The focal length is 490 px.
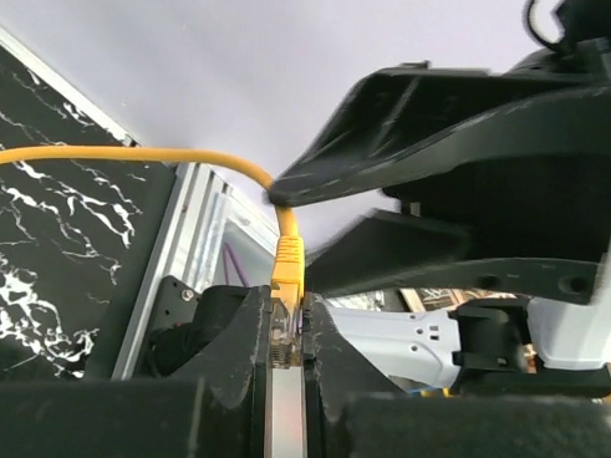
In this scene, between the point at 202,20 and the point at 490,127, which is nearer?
the point at 490,127

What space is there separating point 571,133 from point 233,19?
0.50m

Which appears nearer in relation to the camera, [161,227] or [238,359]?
[238,359]

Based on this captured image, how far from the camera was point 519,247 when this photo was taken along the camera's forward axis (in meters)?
0.19

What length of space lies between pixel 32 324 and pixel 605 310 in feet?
1.61

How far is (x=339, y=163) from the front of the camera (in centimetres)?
17.2

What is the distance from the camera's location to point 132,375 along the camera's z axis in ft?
1.66

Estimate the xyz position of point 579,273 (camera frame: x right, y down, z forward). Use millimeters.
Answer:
(103, 17, 183)

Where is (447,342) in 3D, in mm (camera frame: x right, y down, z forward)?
(131, 106, 451)

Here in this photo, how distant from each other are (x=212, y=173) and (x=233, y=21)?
0.808 feet

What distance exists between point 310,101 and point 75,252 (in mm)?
354

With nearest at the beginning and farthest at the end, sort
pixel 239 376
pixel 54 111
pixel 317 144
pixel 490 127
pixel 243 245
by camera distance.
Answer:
pixel 239 376
pixel 490 127
pixel 317 144
pixel 54 111
pixel 243 245

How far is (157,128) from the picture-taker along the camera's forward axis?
701 mm

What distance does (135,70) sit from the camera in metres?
0.63

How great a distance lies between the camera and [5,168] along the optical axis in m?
0.48

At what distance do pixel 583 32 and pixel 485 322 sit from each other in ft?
1.02

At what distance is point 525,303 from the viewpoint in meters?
0.47

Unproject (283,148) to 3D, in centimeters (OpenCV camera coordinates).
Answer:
(-3.4, -11.9, 72.4)

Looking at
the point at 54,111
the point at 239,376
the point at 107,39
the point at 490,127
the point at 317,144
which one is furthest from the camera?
the point at 107,39

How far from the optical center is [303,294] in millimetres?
140

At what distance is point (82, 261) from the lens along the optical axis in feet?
1.68

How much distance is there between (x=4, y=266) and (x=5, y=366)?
0.301 ft

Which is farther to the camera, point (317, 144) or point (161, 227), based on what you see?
point (161, 227)
